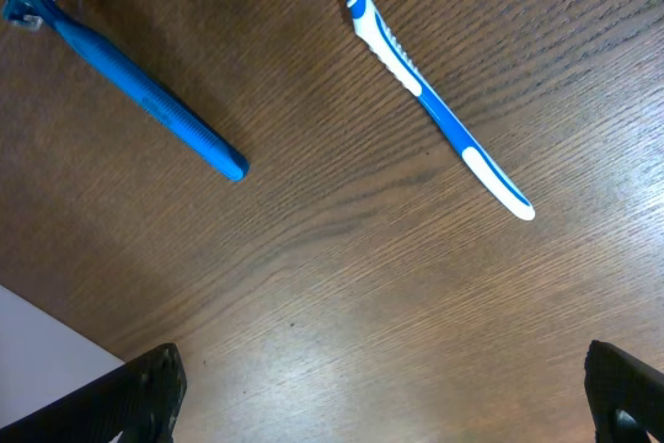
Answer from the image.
> Which would be the incorrect pick if the instruction was 'take the one on the right in this view', the blue-and-white toothbrush seen at (x=371, y=30) or the blue razor seen at (x=114, y=65)?
(1) the blue razor
(2) the blue-and-white toothbrush
(1) the blue razor
> Would the blue-and-white toothbrush seen at (x=371, y=30) have to move rightward in the image to sit directly above or below the blue razor seen at (x=114, y=65)?
(1) no
(2) yes
(1) no
